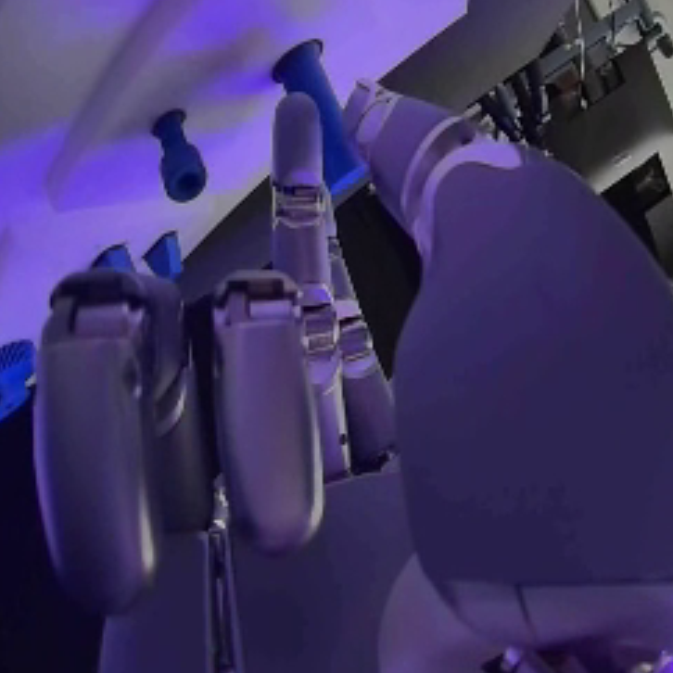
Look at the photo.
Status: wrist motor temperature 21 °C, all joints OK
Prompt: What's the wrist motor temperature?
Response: 21 °C

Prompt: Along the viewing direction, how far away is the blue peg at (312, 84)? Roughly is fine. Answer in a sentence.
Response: I'd estimate 5 in.

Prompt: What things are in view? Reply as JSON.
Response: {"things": ["robot hand", "blue peg-like objects", "blue ribbed object", "pale surface", "dark cables"]}

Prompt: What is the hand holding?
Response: The robot hand doesn't appear to be holding anything.

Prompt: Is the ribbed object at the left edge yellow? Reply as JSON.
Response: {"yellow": false, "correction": "The ribbed object at the left edge is blue."}

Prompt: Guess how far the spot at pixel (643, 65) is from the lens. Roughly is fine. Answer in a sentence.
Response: It's roughly 36 in from the lens.

